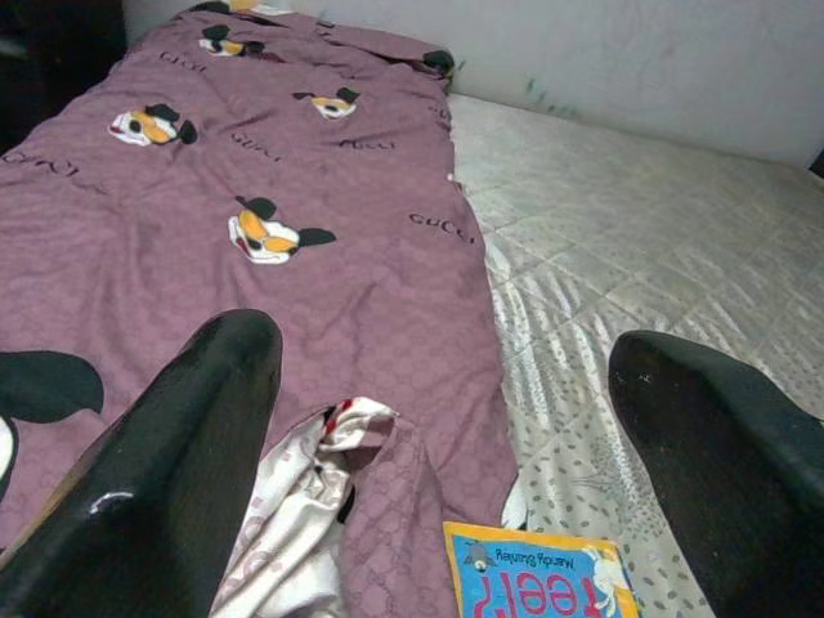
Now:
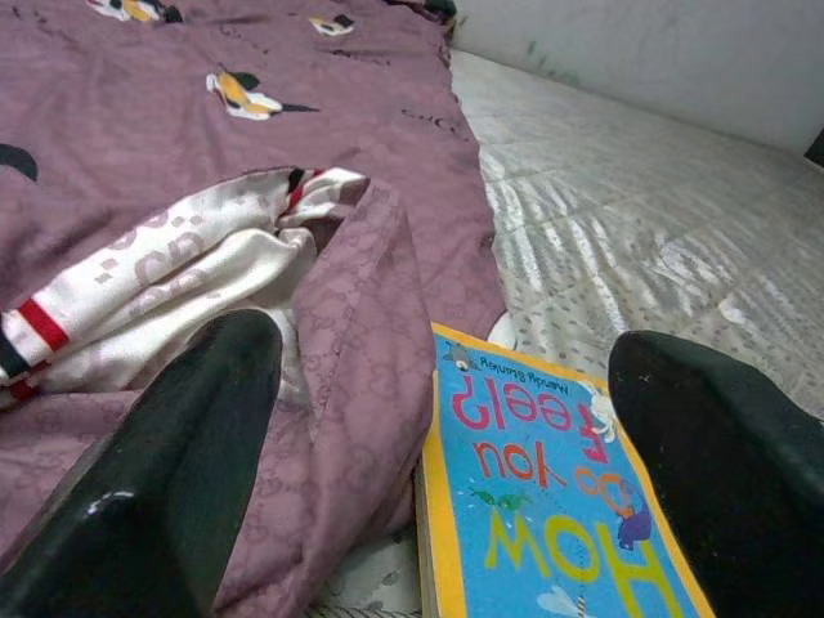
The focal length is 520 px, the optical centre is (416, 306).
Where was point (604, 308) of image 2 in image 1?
[607, 437]
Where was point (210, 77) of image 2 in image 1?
[232, 221]
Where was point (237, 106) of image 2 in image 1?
[258, 246]
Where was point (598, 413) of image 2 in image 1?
[600, 584]
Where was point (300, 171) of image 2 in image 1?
[332, 408]
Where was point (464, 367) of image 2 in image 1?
[482, 567]
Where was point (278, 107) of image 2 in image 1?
[295, 238]
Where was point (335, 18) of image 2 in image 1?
[337, 92]
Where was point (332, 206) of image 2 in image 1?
[363, 435]
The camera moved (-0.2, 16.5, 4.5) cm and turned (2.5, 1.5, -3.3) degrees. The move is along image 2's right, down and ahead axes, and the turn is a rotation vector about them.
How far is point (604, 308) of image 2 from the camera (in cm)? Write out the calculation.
Match in image 1: (607, 437)
Lens distortion: small
Corrected for the turn = (607, 437) rotated by (-2.5, -1.5, 3.3) degrees = (585, 471)
Parallax in y = 471 - 308 = 163 px
Pixels from centre = 471 - 306 = 165 px
Depth = (focal length * move down - pixels from centre * move ahead) / parallax = (520 * 16.5 - 165 * 4.5) / 163 = (8580 - 742.5) / 163 = 7837.5 / 163 = 48.1 cm
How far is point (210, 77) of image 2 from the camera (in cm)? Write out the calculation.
Match in image 1: (232, 221)
Lens distortion: small
Corrected for the turn = (232, 221) rotated by (-2.5, -1.5, 3.3) degrees = (222, 233)
Parallax in y = 233 - 77 = 156 px
Pixels from centre = 233 - 306 = -73 px
Depth = (focal length * move down - pixels from centre * move ahead) / parallax = (520 * 16.5 - (-73) * 4.5) / 156 = (8580 - (-328.5)) / 156 = 8908.5 / 156 = 57.1 cm
